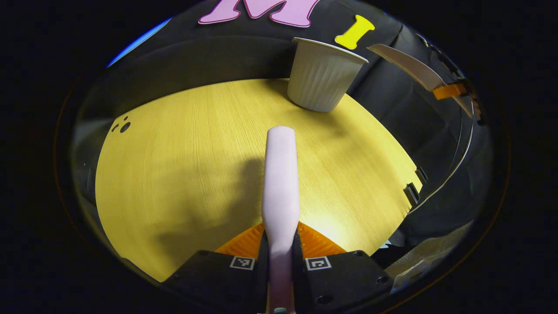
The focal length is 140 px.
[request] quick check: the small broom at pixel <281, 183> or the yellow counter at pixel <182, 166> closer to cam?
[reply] Looks like the small broom.
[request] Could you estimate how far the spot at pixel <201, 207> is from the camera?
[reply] Roughly 20.8 centimetres.
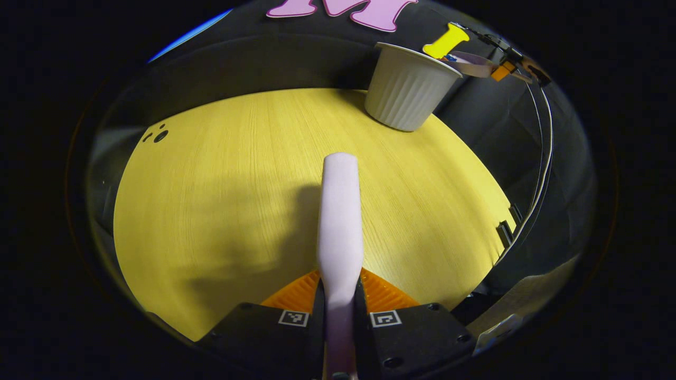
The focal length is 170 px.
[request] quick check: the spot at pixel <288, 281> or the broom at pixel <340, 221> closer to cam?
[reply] Looks like the broom at pixel <340, 221>.
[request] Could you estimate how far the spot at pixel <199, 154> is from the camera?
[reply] Roughly 24.3 centimetres.
